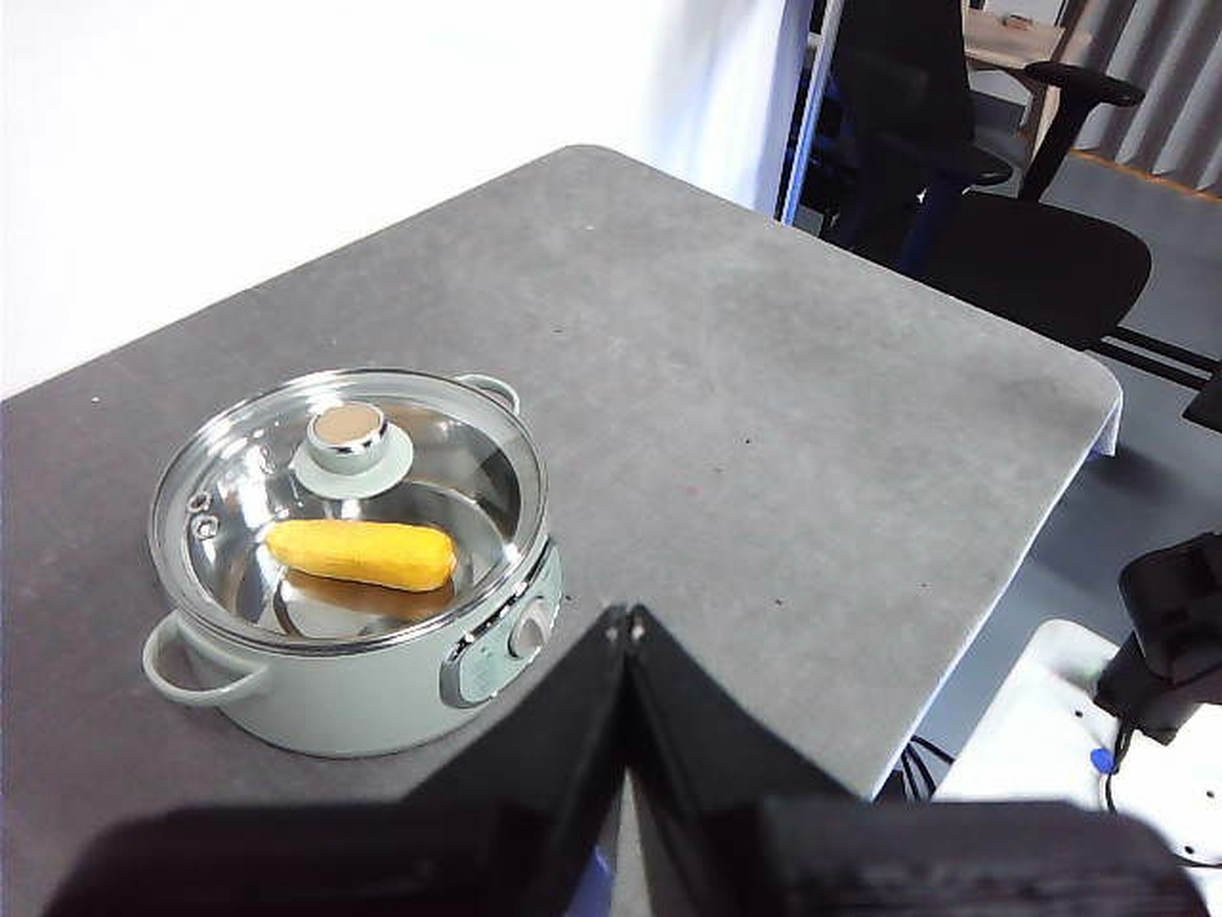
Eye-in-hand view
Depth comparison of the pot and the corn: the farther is the corn.
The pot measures 24 centimetres across.
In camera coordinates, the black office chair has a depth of 185 centimetres.
